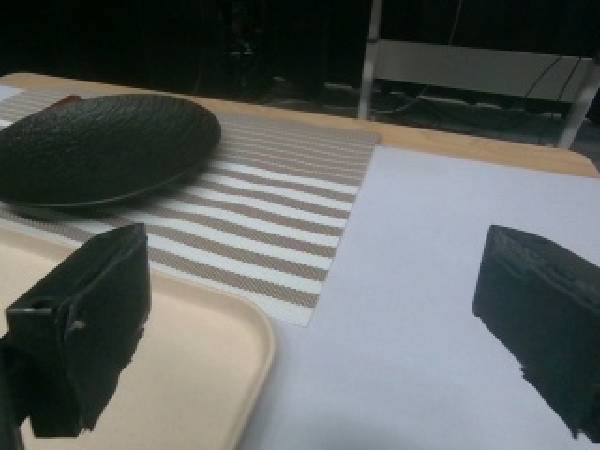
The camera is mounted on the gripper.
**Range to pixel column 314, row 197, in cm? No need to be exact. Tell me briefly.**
Measured from the camera, pixel column 314, row 197 is 33cm away.

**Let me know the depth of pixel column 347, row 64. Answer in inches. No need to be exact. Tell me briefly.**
From the lens, pixel column 347, row 64 is about 79in away.

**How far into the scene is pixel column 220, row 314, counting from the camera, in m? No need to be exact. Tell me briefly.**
Pixel column 220, row 314 sits 0.23m from the camera.

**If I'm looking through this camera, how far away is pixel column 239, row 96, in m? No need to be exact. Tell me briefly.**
Pixel column 239, row 96 lies at roughly 1.84m from the camera.

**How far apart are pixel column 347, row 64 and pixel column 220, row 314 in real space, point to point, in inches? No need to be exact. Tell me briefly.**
A straight line from pixel column 347, row 64 to pixel column 220, row 314 would be 78in long.

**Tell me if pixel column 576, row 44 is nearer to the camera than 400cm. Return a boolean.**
True

